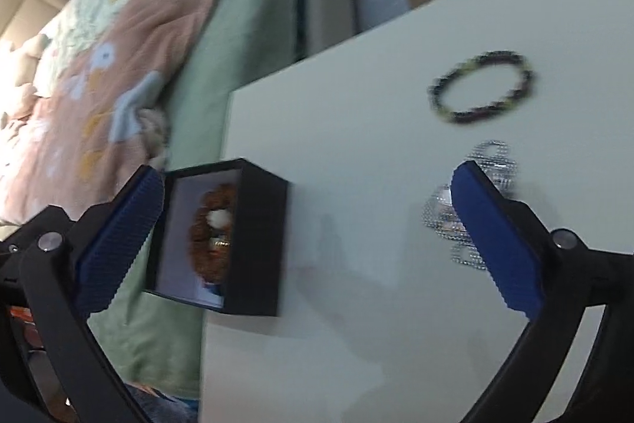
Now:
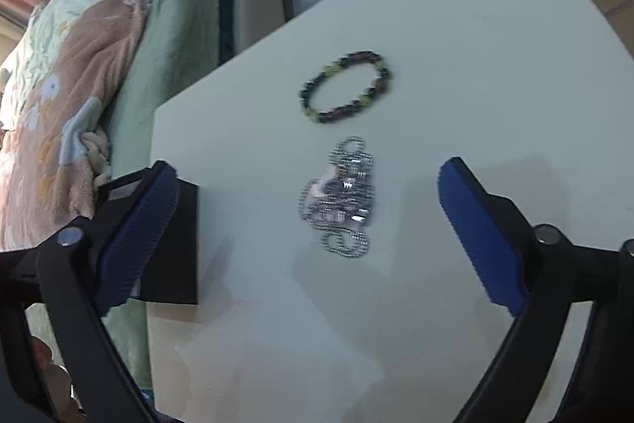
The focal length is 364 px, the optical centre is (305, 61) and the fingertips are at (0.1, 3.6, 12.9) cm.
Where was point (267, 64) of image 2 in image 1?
[380, 54]
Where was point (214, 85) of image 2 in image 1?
[312, 71]
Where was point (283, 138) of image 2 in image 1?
[402, 137]
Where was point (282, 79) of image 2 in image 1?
[401, 72]
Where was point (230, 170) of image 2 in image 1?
[333, 167]
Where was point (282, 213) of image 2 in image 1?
[401, 219]
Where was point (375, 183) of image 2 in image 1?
[519, 192]
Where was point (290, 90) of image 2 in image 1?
[413, 85]
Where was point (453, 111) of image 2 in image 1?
[601, 121]
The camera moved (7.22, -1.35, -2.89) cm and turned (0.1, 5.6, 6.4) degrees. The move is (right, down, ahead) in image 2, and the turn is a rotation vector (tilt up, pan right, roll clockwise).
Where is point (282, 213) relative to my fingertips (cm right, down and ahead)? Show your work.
In image 1: (401, 219)
Lens distortion: too large to triangulate
Estimated depth ≈ 25.2 cm
Right of the camera ≈ -1.7 cm
Down from the camera ≈ 11.2 cm
From the fingertips = (right, down, depth) − fingertips = (-1.7, 11.2, 25.2) − (0.1, 3.6, 12.9) = (-1.8, 7.6, 12.3) cm
Between the fingers? no
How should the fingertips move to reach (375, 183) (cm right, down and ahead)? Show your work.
In image 1: (519, 192)
Lens distortion: too large to triangulate
Estimated depth ≈ 22.0 cm
Right of the camera ≈ 4.4 cm
Down from the camera ≈ 7.7 cm
From the fingertips = (right, down, depth) − fingertips = (4.4, 7.7, 22.0) − (0.1, 3.6, 12.9) = (4.3, 4.1, 9.1) cm
Between the fingers? no
